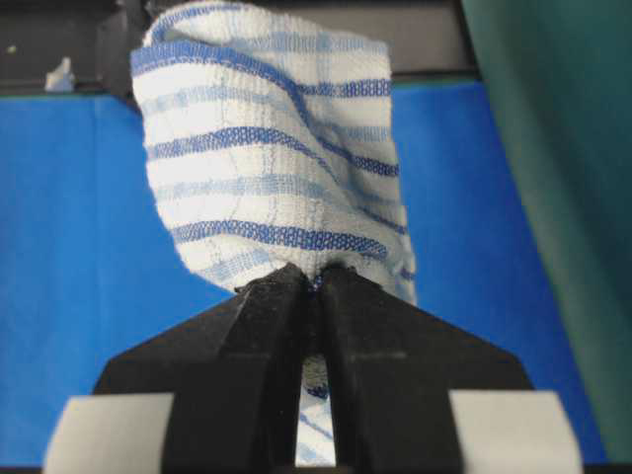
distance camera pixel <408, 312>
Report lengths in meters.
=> Around 0.11 m.
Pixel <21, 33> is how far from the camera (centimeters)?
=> Around 57 cm.
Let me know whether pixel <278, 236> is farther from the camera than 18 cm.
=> No.
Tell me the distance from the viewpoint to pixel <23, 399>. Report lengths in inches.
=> Around 18 in.
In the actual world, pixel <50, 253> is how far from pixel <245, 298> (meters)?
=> Around 0.42 m.
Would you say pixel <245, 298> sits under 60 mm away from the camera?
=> No.
